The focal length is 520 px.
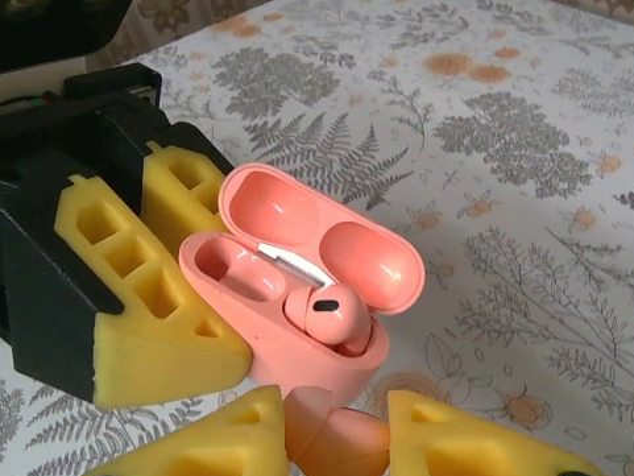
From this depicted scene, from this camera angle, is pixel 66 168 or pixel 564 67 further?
pixel 564 67

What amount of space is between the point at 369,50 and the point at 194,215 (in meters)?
0.404

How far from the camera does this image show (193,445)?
0.073 m

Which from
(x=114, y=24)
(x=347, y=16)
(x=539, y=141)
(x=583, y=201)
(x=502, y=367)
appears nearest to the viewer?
(x=114, y=24)

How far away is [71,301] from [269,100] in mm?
377

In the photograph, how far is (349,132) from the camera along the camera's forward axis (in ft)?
1.353

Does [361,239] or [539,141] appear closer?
[361,239]

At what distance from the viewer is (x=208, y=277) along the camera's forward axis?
13.0 centimetres

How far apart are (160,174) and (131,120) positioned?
20mm

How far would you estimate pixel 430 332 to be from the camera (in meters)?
0.277

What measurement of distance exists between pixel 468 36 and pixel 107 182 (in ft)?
1.407

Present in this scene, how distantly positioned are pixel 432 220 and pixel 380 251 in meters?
0.206

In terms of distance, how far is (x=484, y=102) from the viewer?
0.410 meters

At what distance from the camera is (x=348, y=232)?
0.136 meters

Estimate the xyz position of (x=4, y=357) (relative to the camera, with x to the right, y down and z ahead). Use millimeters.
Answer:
(-189, 72, 316)

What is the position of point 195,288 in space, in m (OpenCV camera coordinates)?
(-0.030, 0.012, 0.130)

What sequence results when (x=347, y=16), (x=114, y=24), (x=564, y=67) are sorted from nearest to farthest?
(x=114, y=24)
(x=564, y=67)
(x=347, y=16)

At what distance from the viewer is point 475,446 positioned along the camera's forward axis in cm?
7.1

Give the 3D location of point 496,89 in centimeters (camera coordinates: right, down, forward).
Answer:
(15.0, -12.4, 42.1)

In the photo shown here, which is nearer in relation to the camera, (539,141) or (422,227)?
(422,227)

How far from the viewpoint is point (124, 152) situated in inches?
5.90

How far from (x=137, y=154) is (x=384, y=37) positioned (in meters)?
0.426

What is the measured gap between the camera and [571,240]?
0.302 m
